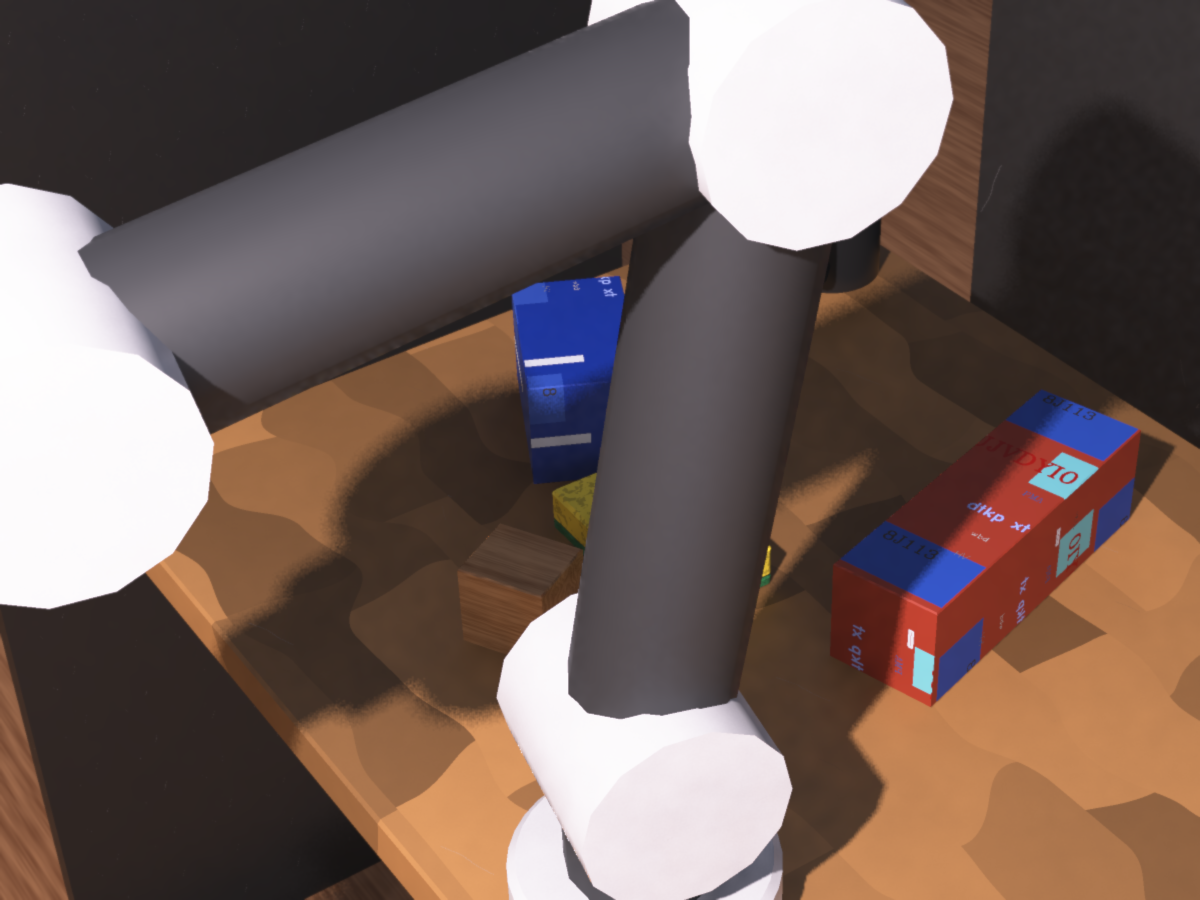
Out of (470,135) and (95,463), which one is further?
(470,135)

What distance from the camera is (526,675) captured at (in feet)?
3.250

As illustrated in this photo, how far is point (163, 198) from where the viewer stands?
158.4 cm

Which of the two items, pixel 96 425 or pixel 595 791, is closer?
pixel 96 425

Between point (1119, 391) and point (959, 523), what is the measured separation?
520mm

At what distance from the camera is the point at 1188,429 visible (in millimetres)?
1602

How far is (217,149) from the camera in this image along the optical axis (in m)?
1.589

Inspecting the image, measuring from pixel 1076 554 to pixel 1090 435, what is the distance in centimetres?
6.6

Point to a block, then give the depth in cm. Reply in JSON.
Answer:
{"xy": [514, 585], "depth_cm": 116.9}

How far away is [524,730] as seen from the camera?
989 millimetres

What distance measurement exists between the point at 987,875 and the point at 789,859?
0.308ft

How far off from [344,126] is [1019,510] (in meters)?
0.672

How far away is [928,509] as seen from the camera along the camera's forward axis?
3.892 ft

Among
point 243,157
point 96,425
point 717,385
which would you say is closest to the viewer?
point 96,425

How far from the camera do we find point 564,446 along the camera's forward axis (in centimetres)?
130.7

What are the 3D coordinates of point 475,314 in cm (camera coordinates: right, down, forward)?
(-10.0, -10.9, 180.4)

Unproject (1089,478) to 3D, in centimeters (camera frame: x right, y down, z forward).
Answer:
(26.4, 1.5, 120.6)

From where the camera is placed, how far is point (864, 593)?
114.8 cm
